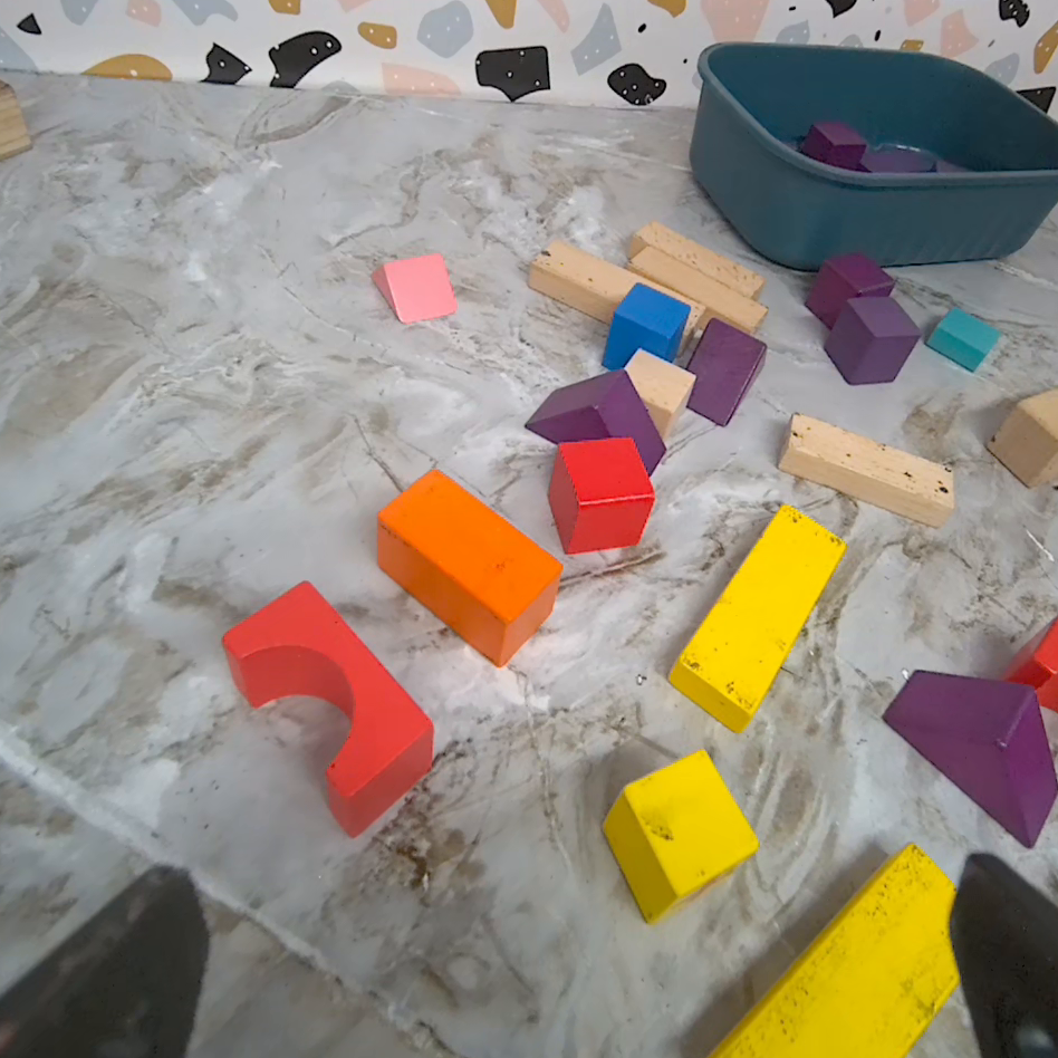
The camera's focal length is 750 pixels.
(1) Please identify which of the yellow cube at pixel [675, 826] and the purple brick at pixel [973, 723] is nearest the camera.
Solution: yellow cube
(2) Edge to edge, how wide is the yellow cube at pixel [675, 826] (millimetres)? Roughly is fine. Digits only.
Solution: 35
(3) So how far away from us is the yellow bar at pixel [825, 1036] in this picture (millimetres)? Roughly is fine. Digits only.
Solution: 184
